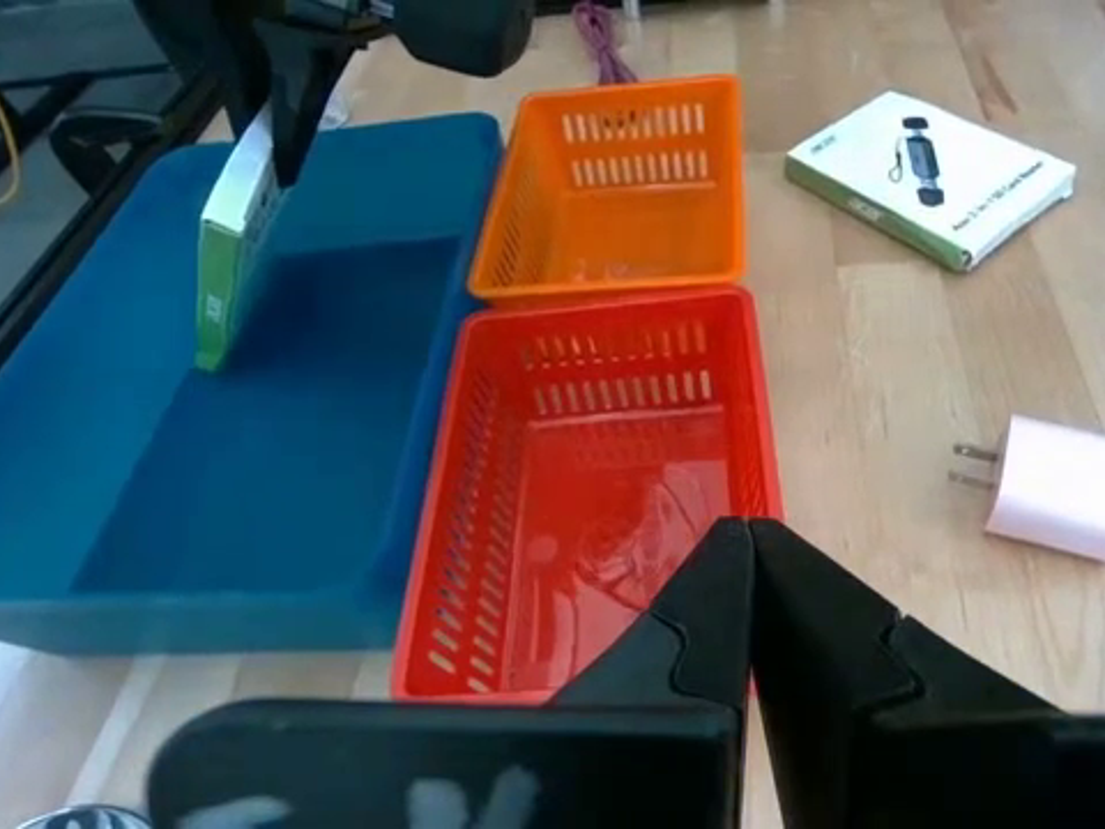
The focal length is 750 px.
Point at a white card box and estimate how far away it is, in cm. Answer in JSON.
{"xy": [235, 231], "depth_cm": 28.4}
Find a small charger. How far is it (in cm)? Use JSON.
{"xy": [1064, 487], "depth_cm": 24.7}
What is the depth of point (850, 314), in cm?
34.0
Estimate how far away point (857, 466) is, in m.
0.290
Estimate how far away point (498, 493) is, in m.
0.286
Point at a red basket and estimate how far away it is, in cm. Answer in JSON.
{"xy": [592, 482], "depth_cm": 30.0}
